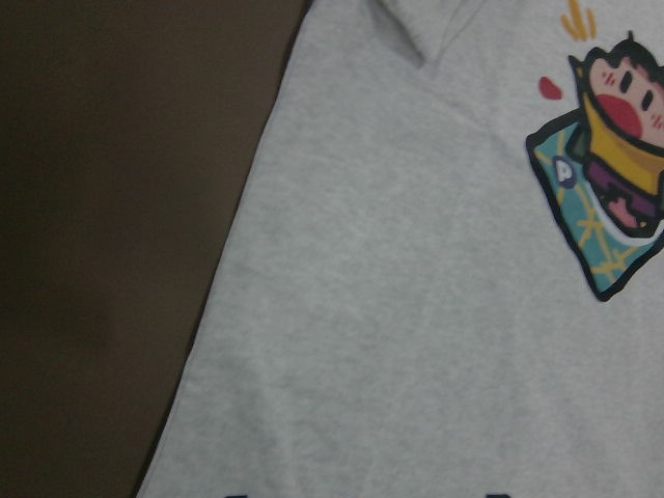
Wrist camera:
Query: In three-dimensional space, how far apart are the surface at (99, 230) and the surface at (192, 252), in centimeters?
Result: 4.1 cm
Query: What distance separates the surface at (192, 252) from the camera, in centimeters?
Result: 22.8 cm
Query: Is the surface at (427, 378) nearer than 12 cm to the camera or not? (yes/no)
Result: No
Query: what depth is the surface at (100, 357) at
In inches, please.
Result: 8.3 in
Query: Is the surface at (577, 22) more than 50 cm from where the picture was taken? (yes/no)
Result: No
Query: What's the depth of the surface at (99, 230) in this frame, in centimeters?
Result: 21.1 cm
